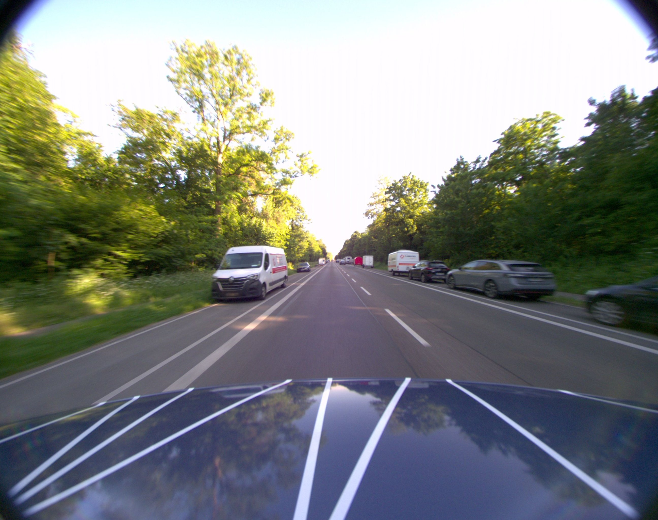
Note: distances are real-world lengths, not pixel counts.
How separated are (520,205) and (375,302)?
15250 millimetres

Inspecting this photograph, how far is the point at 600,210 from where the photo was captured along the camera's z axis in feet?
43.8

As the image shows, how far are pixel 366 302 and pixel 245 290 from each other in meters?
4.66

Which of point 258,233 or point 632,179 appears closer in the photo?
point 632,179

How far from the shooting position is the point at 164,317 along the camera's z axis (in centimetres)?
720

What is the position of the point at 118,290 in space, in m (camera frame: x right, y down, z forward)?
(-9.58, 1.26, 10.45)

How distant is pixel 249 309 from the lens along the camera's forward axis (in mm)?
8381

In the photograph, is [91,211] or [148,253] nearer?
[91,211]

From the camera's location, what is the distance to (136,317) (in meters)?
6.81

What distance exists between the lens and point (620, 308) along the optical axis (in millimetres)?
5086

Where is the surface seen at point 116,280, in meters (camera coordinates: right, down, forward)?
(-9.93, 0.82, 10.72)

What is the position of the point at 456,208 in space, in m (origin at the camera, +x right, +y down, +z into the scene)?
(12.47, -5.32, 22.80)

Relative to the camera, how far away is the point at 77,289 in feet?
30.0

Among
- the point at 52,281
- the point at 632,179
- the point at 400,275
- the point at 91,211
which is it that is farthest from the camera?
the point at 400,275

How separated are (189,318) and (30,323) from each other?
4303 mm

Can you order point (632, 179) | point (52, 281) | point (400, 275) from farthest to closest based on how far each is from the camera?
point (400, 275), point (632, 179), point (52, 281)

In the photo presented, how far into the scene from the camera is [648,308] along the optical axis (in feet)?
14.9

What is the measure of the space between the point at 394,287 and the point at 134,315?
1149 centimetres

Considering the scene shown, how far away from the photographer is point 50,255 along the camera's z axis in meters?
8.87

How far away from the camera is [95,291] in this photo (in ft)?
31.4

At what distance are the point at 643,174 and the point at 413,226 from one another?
33.7 meters

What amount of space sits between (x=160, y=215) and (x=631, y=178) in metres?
26.6

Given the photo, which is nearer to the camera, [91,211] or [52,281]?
[52,281]
